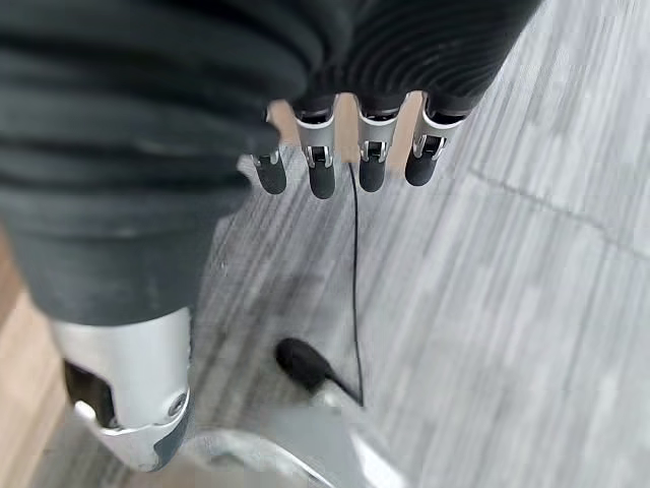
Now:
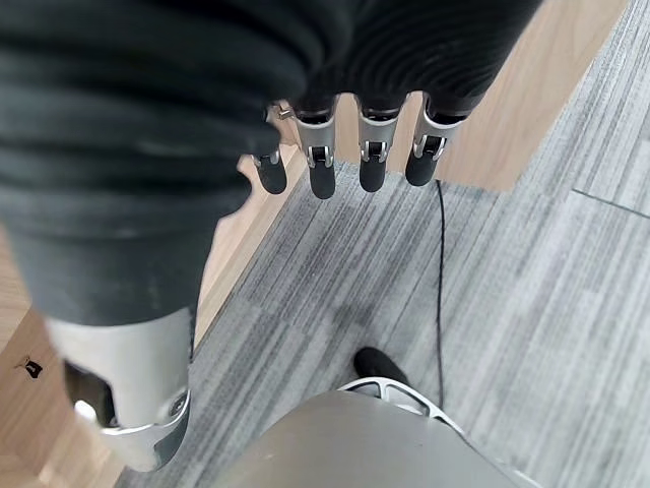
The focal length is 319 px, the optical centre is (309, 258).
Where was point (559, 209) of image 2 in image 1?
[458, 190]
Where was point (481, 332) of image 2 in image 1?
[394, 312]
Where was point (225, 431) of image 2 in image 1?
hidden
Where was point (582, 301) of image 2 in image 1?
[477, 276]
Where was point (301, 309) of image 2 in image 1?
[213, 305]
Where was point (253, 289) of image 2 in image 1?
hidden
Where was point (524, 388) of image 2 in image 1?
[431, 359]
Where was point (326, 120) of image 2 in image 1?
on the gripper
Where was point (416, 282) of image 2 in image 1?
[334, 266]
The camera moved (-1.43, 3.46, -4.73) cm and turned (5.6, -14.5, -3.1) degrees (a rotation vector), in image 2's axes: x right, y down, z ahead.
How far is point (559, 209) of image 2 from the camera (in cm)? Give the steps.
Same point in image 1: (458, 190)
Lens distortion: small
Corrected for the turn = (458, 190) rotated by (-5.6, 14.5, 3.1) degrees = (572, 225)
Shift in y = 225 − 209 = 16 px
Pixels from centre = 225 − 258 = -33 px
Depth = (focal length × move down − pixels from centre × move ahead) / shift = (319 × 3.46 − (-33) × (-4.73)) / 16 = (1103.74 − 156.09) / 16 = 947.65 / 16 = 59.2 cm
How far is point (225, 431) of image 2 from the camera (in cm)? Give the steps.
Same point in image 1: hidden, so can't triangulate
Depth ≈ 61.7 cm
